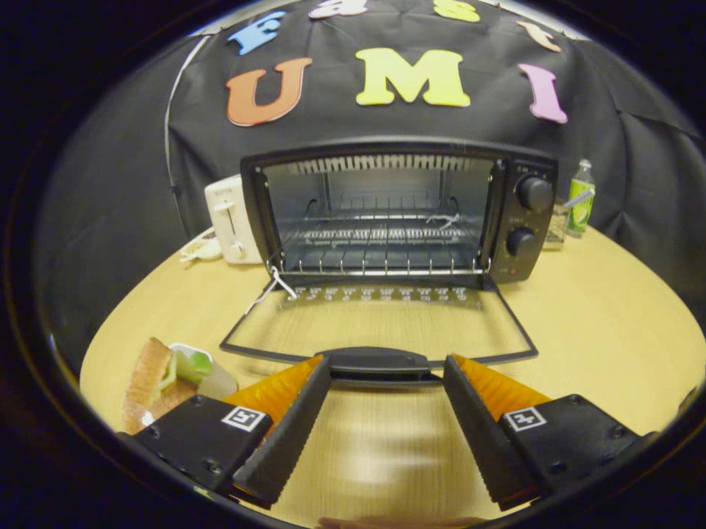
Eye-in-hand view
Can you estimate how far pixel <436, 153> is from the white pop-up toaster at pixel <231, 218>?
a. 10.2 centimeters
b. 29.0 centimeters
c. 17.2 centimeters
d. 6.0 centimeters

b

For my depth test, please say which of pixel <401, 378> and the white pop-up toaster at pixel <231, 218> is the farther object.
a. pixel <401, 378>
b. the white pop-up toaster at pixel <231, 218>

b

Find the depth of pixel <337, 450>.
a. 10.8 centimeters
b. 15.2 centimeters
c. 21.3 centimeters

a

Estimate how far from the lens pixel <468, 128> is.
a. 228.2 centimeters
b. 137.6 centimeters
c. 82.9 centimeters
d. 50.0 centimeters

d

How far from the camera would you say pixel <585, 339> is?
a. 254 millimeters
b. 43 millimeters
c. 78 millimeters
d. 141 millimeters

d

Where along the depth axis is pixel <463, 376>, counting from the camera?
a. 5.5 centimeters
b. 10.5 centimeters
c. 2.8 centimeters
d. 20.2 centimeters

b

